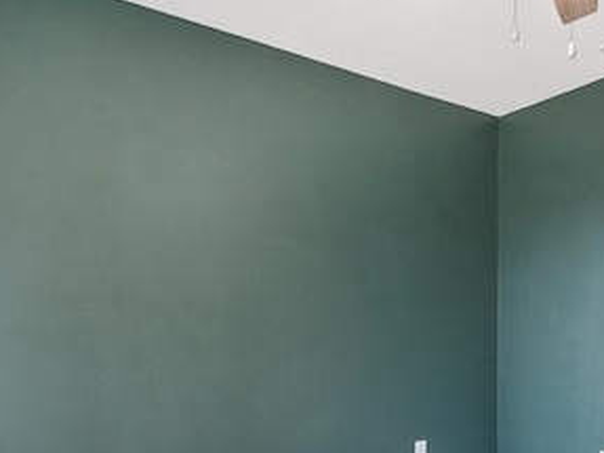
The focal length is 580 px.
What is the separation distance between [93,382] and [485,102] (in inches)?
99.1

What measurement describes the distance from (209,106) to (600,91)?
6.58 feet

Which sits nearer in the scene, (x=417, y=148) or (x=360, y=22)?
(x=360, y=22)

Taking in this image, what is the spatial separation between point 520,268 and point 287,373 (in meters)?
1.54

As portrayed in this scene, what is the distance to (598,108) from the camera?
296cm

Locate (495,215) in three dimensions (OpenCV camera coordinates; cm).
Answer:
(124, -7, 353)

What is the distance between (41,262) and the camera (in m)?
2.43

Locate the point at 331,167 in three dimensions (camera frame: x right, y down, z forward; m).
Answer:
(0.18, -0.29, 3.05)

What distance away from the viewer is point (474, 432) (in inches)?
129

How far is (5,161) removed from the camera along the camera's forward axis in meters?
2.43

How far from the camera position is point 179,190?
8.85 ft

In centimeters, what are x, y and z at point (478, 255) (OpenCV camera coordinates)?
(110, 18, 343)

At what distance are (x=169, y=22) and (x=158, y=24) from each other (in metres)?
0.05

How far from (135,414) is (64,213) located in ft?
2.73

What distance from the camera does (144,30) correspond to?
2.71 metres

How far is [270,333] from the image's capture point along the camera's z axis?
2794 millimetres

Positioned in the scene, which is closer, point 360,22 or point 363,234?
point 360,22

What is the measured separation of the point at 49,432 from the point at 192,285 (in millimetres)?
753

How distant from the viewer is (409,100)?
3.33 meters

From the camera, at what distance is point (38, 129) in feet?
8.18
